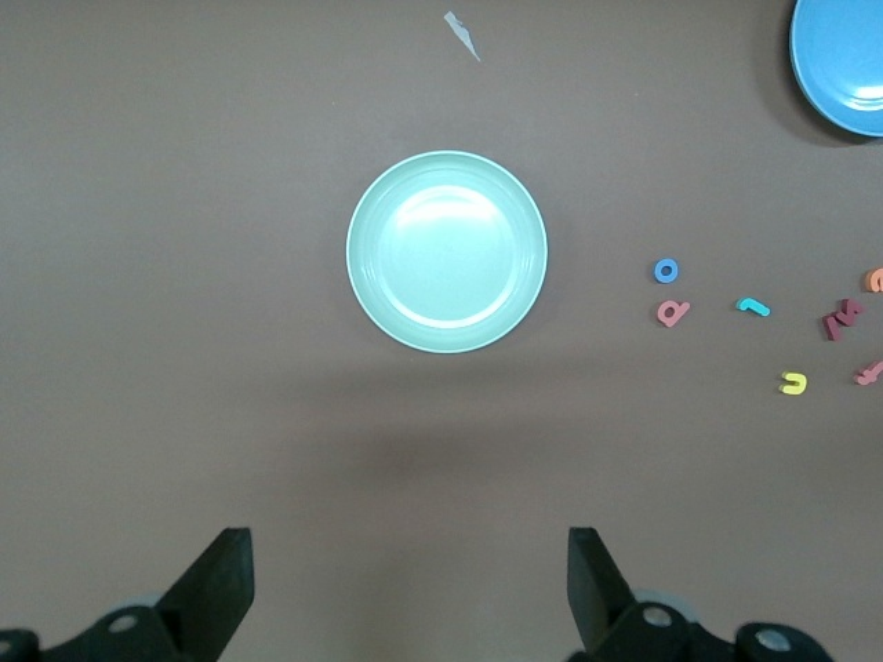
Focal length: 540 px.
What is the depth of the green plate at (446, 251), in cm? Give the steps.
Real size ≈ 20.0 cm
Edge pixels: (345, 252), (548, 252)
Size in pixels = 548 - 345 = 203 px
Distance = focal length × real size / size in pixels = 540 × 20.0 / 203 = 53.2 cm
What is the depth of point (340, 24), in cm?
51.8
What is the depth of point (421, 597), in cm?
61.0
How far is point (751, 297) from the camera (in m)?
0.564
